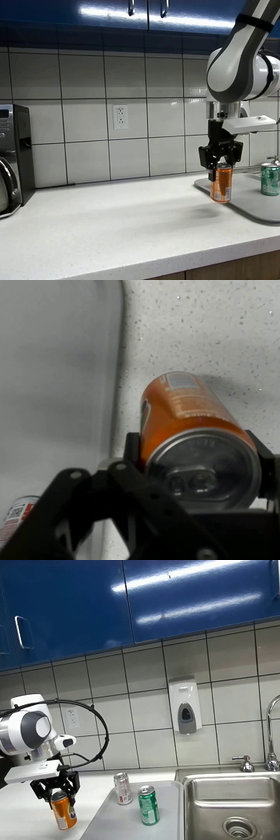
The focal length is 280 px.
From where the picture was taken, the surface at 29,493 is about thirty-three centimetres away.
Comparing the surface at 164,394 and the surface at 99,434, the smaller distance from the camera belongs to the surface at 164,394.
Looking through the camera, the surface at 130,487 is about ten centimetres away.
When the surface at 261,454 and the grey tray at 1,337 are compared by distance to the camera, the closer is the surface at 261,454.
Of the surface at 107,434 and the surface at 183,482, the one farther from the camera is the surface at 107,434.
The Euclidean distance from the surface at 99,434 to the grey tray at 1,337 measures twelve centimetres.
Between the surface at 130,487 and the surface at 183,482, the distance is four centimetres.
